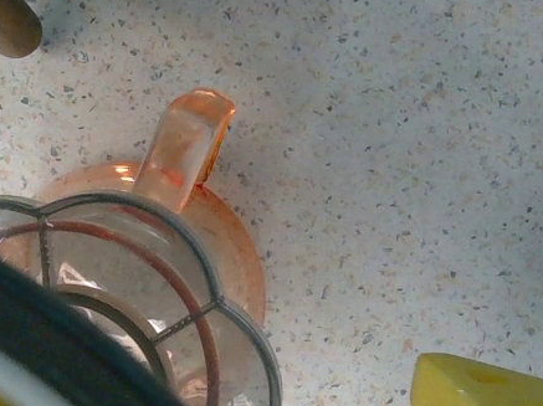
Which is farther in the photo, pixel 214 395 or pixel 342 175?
pixel 342 175

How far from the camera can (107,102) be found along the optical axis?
0.19 m

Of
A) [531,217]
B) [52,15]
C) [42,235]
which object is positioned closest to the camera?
[42,235]

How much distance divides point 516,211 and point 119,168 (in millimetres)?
160

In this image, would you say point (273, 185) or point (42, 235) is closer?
point (42, 235)

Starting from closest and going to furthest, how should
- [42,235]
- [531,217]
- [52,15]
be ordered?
[42,235], [52,15], [531,217]

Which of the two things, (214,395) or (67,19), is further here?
(67,19)

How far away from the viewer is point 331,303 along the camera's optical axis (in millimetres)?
202

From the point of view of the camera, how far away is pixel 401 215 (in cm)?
20.1

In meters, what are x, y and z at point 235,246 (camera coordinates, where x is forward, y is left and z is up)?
(0.193, 0.014, -0.017)

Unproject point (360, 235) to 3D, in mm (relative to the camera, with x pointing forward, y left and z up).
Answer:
(200, -36, -13)

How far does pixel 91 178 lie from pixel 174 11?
2.87 inches

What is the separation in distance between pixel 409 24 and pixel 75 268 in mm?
158

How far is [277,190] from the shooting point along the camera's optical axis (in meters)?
0.20

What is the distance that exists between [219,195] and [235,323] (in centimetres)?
9.4

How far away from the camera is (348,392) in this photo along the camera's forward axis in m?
0.20

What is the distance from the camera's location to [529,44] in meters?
0.20

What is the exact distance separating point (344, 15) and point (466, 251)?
0.11 meters

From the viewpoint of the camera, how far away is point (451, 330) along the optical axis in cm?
20.6

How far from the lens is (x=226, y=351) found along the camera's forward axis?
4.23 inches

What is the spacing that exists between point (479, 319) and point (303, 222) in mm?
83

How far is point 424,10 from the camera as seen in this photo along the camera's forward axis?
19.4 cm

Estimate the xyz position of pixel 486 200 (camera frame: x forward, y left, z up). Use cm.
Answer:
(20.2, -8.7, 0.1)
